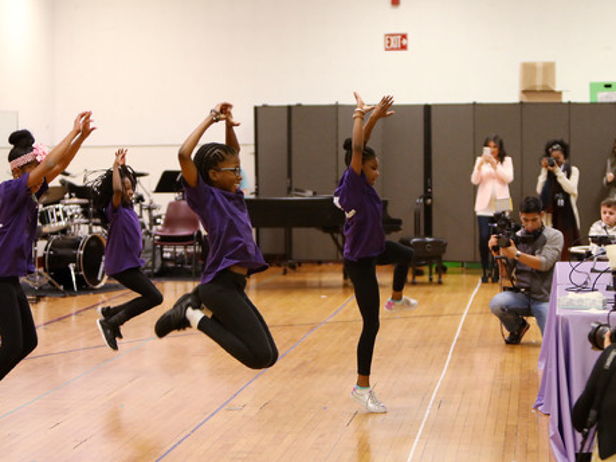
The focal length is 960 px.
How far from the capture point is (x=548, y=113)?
13.3 metres

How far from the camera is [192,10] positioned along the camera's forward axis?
14.7 meters

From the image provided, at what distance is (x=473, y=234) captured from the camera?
13449 mm

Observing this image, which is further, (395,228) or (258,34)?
(258,34)

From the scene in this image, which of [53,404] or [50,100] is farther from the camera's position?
[50,100]

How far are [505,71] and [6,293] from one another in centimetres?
1039

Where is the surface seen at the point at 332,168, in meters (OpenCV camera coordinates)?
(0.35, -0.89, 13.73)

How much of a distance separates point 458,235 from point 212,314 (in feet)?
29.6

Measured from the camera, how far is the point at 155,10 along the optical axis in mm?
14757

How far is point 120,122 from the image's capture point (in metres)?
14.9

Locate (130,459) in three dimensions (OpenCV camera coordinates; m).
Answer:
(-0.90, 1.17, 4.96)

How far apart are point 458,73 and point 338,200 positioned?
902cm

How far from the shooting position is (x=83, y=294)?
11.4 m

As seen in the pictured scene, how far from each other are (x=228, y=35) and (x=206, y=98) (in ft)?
3.34

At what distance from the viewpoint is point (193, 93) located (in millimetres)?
14728

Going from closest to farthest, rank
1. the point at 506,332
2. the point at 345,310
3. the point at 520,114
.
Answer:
the point at 506,332 < the point at 345,310 < the point at 520,114

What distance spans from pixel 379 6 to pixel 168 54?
10.8ft

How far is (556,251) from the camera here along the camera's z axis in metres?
7.01

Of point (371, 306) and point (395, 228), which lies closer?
point (371, 306)

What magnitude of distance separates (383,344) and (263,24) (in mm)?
7809

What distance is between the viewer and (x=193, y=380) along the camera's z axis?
267 inches

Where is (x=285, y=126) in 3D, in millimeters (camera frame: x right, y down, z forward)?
(-328, -1496, 13837)

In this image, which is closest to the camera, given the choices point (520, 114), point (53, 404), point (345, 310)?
point (53, 404)
